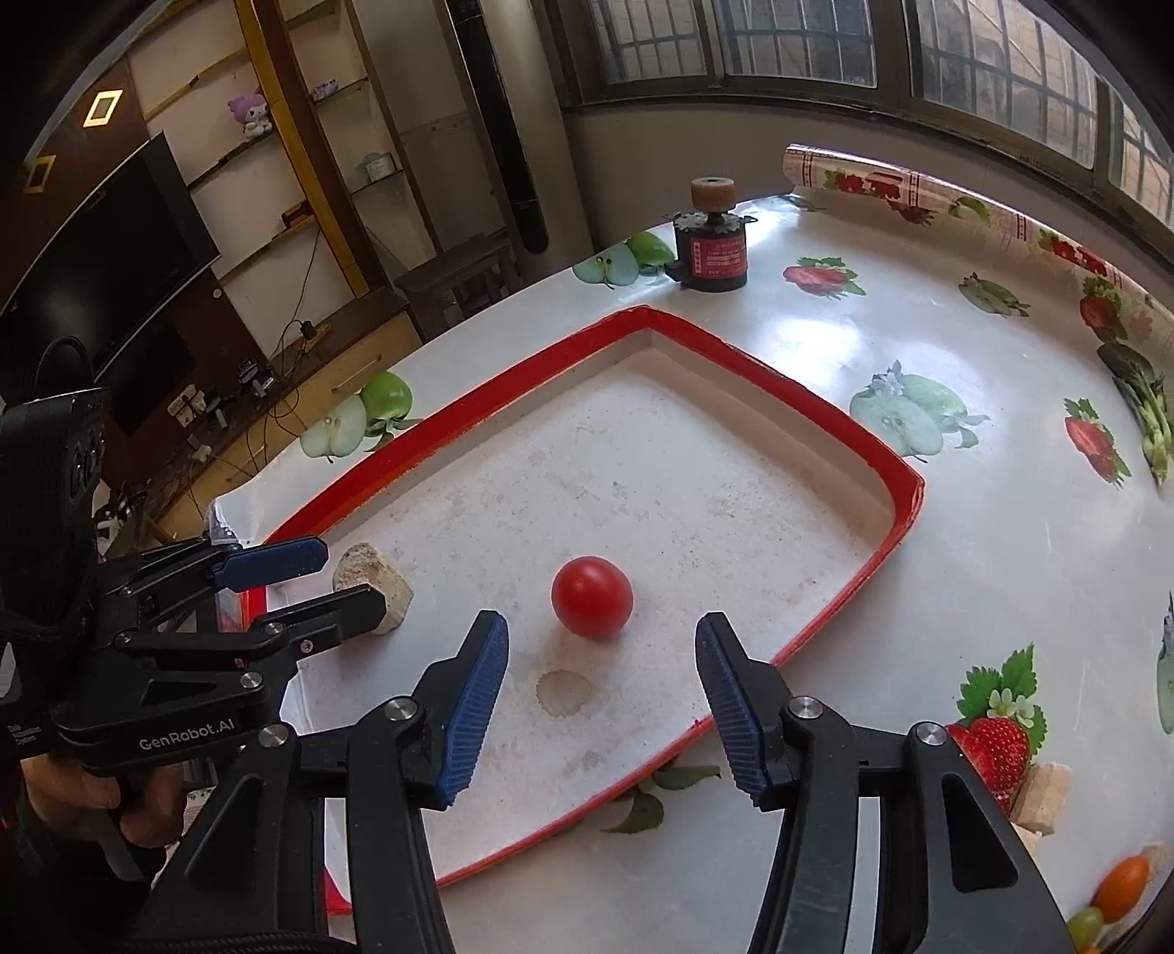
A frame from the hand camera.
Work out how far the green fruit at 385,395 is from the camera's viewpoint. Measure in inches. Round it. 12
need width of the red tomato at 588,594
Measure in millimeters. 31
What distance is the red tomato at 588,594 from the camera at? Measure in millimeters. 156
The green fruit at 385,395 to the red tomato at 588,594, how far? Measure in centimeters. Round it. 23
